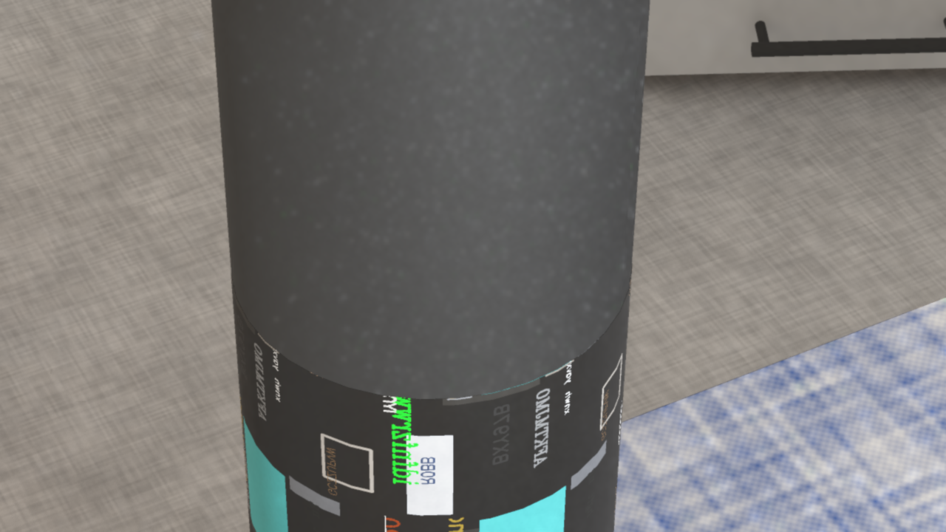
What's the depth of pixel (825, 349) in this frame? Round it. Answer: 76 cm or so.
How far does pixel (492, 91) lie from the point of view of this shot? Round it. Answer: Its depth is about 47 cm.
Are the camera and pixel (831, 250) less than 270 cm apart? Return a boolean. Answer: True
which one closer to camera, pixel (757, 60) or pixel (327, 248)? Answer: The nearer one is pixel (327, 248).
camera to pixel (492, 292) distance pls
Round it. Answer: Around 50 cm.
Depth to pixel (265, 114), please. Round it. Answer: It's 49 cm away.
